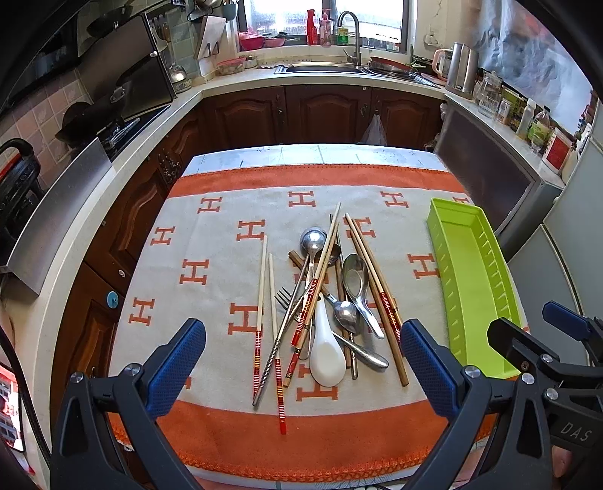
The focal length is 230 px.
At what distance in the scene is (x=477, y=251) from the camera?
12.55 inches

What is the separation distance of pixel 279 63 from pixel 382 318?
1.386 metres

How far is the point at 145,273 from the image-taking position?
0.326 metres

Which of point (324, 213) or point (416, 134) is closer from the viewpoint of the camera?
point (324, 213)

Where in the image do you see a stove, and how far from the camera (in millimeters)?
(125, 127), 532 millimeters

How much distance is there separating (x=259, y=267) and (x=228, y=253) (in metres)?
0.057

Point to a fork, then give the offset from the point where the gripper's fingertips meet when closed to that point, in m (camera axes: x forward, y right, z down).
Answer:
(283,298), offset (0.165, -0.020, 0.021)

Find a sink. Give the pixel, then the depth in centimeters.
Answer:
[328,68], 86.7 centimeters

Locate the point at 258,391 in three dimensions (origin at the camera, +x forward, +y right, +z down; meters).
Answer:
(0.215, -0.045, 0.146)

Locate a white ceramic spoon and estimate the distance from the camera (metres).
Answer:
(326,354), 0.235 metres

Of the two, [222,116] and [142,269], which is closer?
[142,269]

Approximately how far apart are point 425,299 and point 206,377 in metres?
0.302

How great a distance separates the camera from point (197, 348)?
97 mm

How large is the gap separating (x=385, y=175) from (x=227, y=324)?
1.346 ft

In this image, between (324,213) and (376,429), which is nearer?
(376,429)

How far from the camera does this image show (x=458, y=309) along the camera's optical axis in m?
0.228

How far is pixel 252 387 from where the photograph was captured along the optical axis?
0.230m

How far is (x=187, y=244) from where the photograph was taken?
357 millimetres

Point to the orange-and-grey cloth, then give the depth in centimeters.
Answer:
(211,234), 36.6 centimeters

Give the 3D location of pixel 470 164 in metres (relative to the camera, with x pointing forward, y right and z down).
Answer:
(0.676, 0.669, -0.359)

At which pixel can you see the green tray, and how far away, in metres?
(475,287), 0.282 metres

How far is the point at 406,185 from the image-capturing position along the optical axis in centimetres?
42.4

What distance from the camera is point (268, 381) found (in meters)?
0.234
